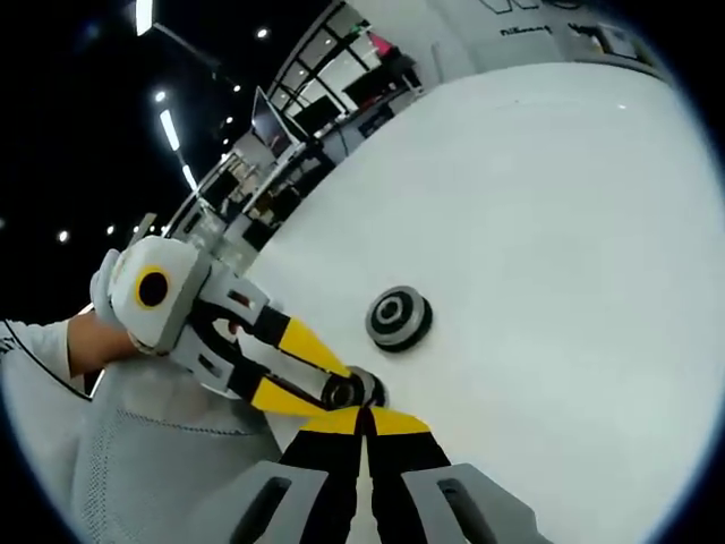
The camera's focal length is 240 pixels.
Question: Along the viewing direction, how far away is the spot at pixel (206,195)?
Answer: The spot at pixel (206,195) sits about 273.9 cm away.

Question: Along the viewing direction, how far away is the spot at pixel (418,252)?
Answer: The spot at pixel (418,252) sits about 20.0 cm away.

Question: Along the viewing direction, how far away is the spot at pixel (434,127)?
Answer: The spot at pixel (434,127) sits about 38.8 cm away.

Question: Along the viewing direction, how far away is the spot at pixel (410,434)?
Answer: The spot at pixel (410,434) sits about 7.4 cm away.

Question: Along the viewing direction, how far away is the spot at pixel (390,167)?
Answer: The spot at pixel (390,167) sits about 37.0 cm away.

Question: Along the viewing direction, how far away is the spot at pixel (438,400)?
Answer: The spot at pixel (438,400) sits about 11.8 cm away.

